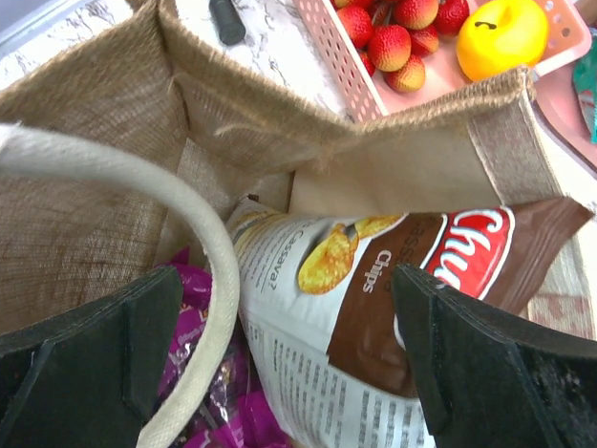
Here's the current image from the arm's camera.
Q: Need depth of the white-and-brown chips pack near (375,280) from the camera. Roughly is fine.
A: 16 centimetres
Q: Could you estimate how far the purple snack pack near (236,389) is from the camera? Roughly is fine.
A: 23 centimetres
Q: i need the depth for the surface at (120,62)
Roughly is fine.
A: 11 centimetres
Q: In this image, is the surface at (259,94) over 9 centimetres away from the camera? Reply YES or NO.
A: YES
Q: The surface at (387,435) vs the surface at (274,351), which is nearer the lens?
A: the surface at (387,435)
